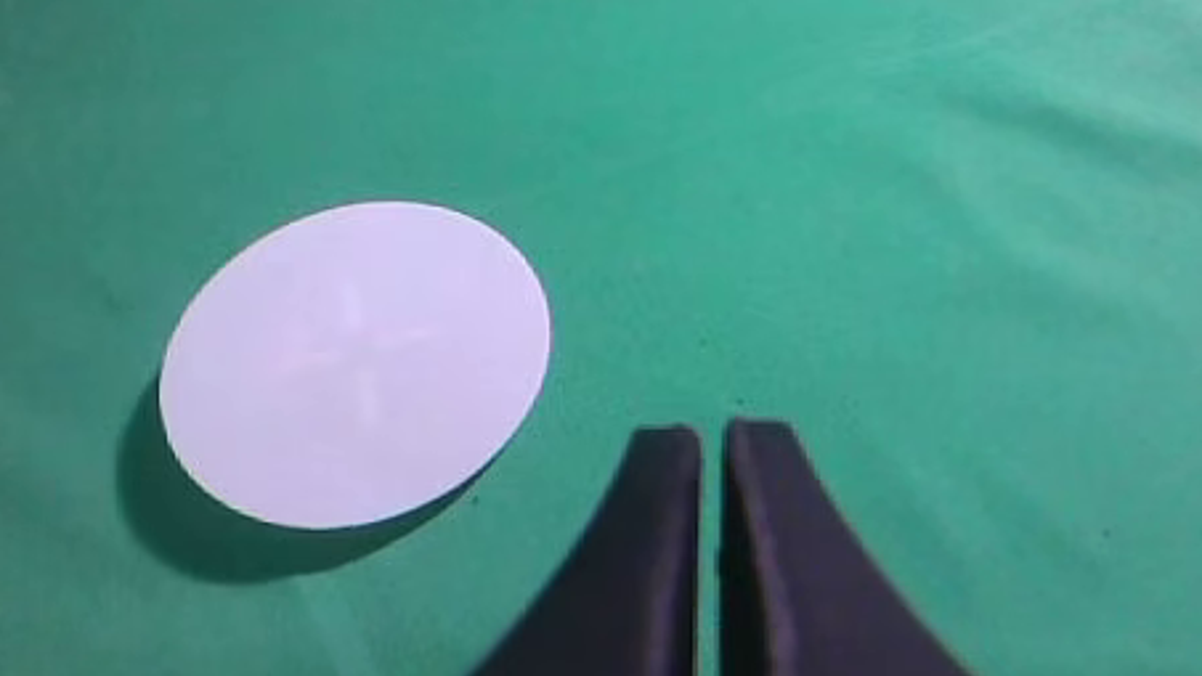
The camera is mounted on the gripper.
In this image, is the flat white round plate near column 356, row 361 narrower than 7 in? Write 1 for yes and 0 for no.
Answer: 1
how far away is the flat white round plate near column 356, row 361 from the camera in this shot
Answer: approx. 406 mm
